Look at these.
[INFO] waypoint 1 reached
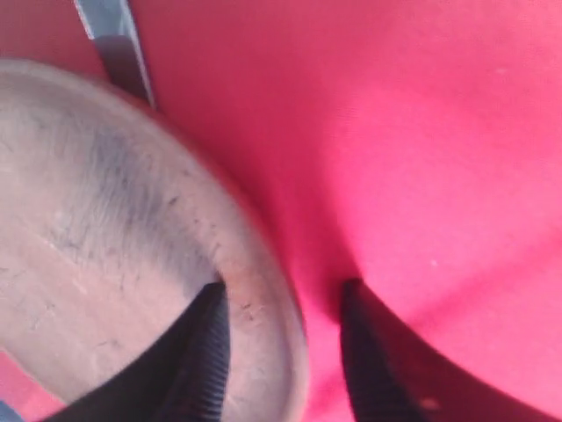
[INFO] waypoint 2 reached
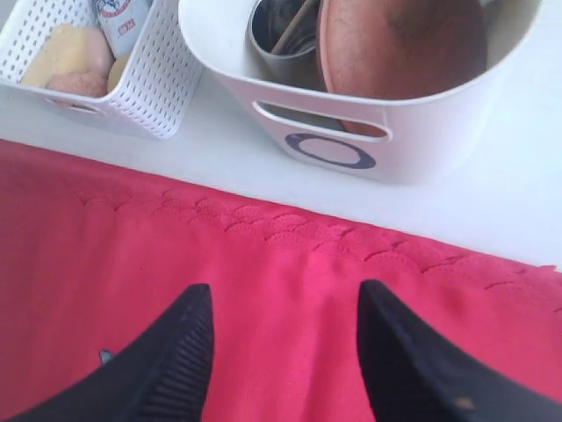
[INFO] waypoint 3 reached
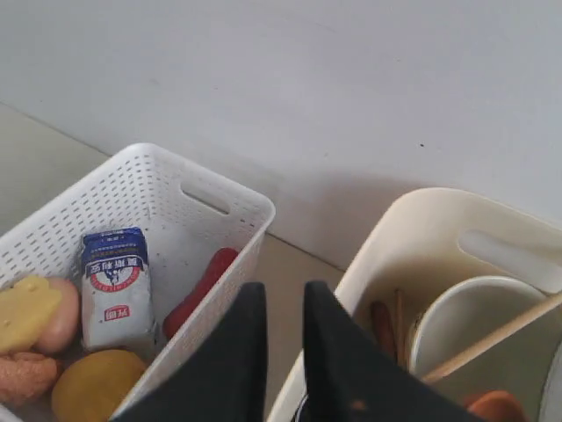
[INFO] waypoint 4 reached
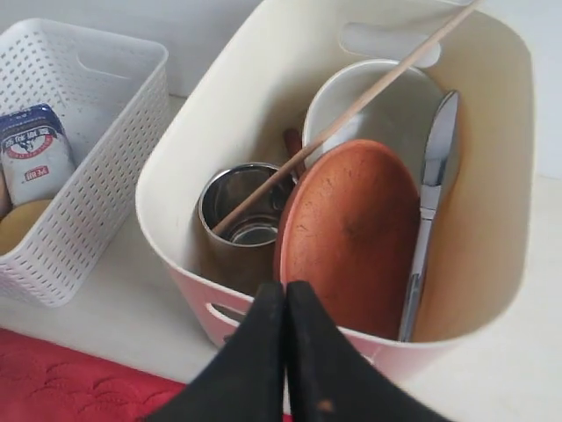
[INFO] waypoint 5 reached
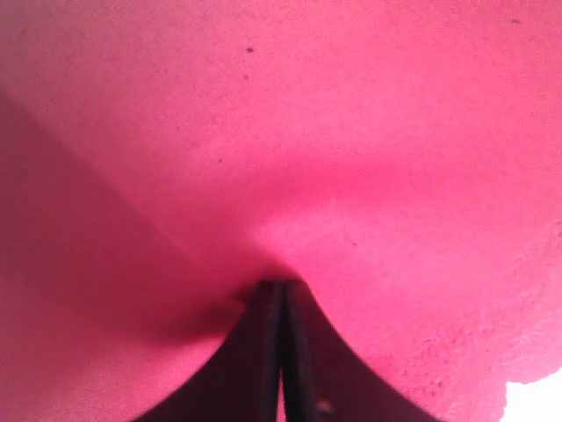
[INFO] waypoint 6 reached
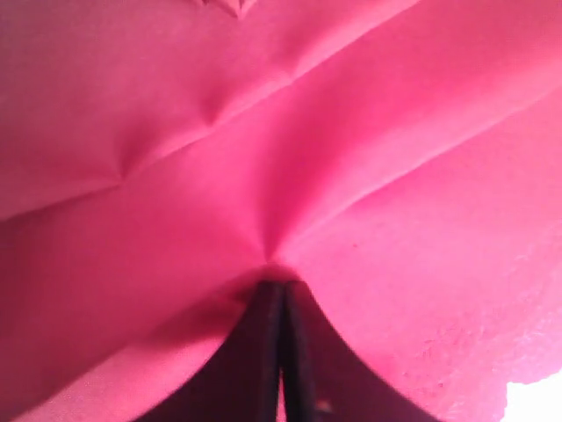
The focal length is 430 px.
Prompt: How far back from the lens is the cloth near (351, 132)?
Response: 4 inches

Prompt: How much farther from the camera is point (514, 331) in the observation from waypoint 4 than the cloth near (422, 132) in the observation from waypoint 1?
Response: 9 inches

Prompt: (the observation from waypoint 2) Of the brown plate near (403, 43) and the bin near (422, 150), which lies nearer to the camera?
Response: the bin

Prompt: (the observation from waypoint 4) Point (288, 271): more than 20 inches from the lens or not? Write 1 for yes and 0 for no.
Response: 0

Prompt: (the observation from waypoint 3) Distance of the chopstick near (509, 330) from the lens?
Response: 10 inches

